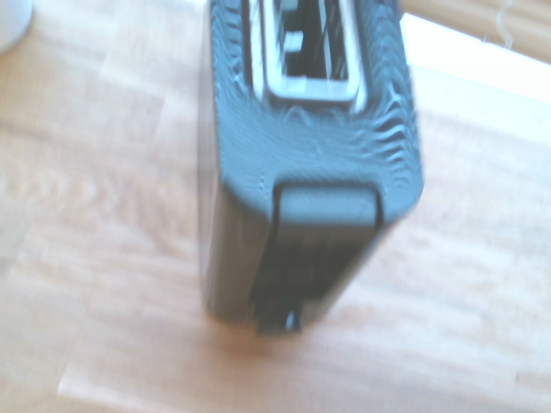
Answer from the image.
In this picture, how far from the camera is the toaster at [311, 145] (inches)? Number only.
7.4

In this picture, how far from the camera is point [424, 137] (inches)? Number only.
14.9

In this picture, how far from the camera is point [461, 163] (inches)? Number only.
14.7

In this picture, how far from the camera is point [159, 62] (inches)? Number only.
14.4

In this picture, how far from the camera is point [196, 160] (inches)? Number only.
13.4

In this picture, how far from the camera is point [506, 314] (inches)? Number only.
13.2

